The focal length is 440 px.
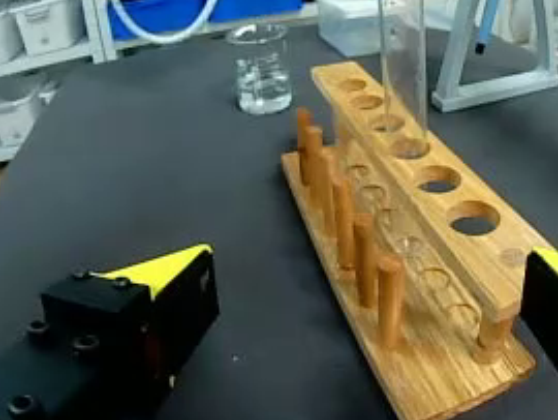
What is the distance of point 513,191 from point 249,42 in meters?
0.280

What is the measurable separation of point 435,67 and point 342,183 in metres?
0.356

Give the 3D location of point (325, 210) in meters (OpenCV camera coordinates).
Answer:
(0.029, 0.000, 0.273)

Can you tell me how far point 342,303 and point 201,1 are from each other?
5.561 feet

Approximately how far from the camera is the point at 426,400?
0.176 m

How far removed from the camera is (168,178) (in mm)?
380

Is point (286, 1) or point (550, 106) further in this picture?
point (286, 1)

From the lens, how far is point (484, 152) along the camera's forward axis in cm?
33.9

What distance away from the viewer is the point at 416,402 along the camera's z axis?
17.6cm

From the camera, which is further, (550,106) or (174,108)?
(174,108)

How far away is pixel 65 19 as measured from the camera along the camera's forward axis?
160.2 cm

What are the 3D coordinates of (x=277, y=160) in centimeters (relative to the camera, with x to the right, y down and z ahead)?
(-0.1, -4.3, 38.0)

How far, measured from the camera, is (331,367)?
0.216m

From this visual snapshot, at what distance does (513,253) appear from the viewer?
5.62 inches

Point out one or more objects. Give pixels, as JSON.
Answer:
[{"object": "rack", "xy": [416, 241]}]

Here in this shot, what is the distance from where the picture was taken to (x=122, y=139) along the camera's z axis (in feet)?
1.480

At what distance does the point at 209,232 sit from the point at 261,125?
0.160 metres

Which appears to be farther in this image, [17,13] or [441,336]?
[17,13]
